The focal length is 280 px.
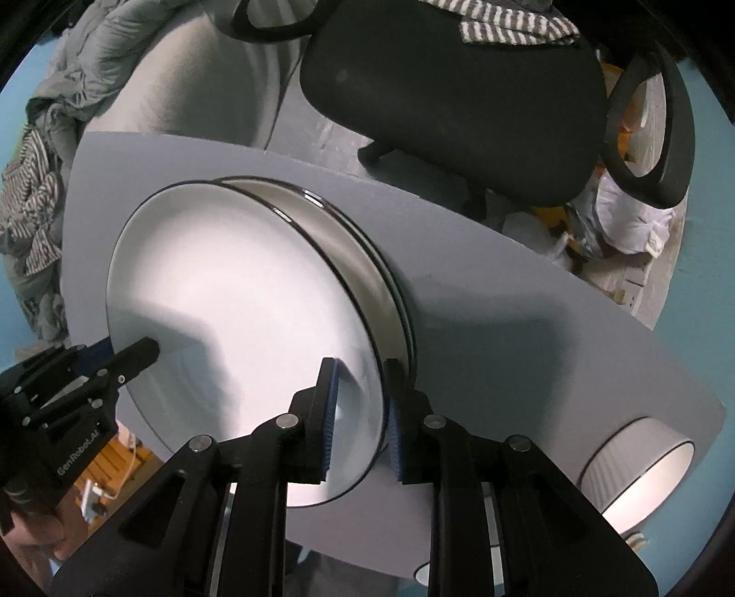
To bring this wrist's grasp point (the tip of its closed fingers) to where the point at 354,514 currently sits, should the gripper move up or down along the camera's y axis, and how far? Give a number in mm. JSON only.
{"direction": "down", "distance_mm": 160}

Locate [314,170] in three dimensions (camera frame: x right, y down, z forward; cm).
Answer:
(-2.2, -6.8, 13.9)

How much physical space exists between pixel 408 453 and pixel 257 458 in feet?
0.131

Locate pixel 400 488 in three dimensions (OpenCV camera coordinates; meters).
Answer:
(0.035, 0.147, 0.181)

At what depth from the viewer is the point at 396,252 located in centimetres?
14.0

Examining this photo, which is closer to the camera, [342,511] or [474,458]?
[474,458]

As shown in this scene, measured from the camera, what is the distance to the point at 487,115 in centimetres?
28.7

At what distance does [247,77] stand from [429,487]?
979 millimetres

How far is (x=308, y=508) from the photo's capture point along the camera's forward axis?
0.704ft

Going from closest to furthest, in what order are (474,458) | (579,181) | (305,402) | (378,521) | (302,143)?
1. (474,458)
2. (305,402)
3. (378,521)
4. (579,181)
5. (302,143)

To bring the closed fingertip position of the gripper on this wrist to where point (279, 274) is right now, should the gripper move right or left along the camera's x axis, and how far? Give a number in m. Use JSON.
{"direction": "left", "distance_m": 0.034}

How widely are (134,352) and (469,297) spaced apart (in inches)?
7.56

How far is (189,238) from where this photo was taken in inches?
4.92

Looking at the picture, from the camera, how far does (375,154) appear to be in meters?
0.721

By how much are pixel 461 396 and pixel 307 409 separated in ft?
0.341

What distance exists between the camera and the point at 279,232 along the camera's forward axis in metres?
0.105

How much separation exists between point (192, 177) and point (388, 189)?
0.134 meters

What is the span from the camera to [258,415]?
14.2 centimetres

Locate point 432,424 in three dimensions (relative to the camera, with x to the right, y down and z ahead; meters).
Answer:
(0.022, 0.036, 0.074)

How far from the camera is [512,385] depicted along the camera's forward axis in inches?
5.62

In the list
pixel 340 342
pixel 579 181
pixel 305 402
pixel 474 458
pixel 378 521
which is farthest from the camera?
pixel 579 181

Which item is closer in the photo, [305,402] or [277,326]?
[305,402]

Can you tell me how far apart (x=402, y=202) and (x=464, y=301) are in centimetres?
5.9

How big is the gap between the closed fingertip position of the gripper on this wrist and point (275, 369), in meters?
0.042

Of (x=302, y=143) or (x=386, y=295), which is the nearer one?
(x=386, y=295)

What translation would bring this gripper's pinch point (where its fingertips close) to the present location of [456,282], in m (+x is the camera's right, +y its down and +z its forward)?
(0.050, -0.045, 0.008)

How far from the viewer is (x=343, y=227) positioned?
0.112 m
